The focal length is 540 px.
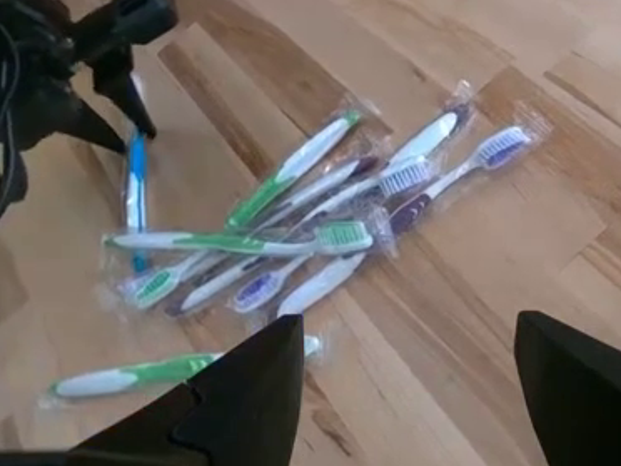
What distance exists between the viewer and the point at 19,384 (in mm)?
375

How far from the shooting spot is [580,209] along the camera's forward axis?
10.78 inches

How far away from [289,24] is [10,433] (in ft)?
1.13

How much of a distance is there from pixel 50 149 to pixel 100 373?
0.724 ft

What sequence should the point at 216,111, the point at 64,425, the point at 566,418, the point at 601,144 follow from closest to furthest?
the point at 566,418, the point at 601,144, the point at 64,425, the point at 216,111

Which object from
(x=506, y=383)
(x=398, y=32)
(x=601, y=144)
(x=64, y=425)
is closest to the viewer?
(x=506, y=383)

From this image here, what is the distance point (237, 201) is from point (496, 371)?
200 millimetres

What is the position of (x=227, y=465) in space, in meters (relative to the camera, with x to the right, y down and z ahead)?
(-0.010, 0.027, 0.065)

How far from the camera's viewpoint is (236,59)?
0.43m

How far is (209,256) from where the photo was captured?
354 mm

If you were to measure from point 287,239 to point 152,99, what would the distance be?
0.20 metres

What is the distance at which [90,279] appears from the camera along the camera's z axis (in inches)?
15.39

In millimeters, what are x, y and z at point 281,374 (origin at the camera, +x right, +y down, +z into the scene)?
(-4, 22, 86)

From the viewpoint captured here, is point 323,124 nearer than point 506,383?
No

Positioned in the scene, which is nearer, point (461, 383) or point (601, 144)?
point (461, 383)

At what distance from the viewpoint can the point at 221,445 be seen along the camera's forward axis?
2.44 inches

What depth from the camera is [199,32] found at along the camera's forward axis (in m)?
0.47

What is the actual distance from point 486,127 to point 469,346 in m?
0.13

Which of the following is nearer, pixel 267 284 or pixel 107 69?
pixel 267 284

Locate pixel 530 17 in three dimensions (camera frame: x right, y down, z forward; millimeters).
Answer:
(143, -140, 339)

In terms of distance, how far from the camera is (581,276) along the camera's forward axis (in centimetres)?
25.9

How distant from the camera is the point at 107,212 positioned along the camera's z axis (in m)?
0.41

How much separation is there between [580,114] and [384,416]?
0.20 meters
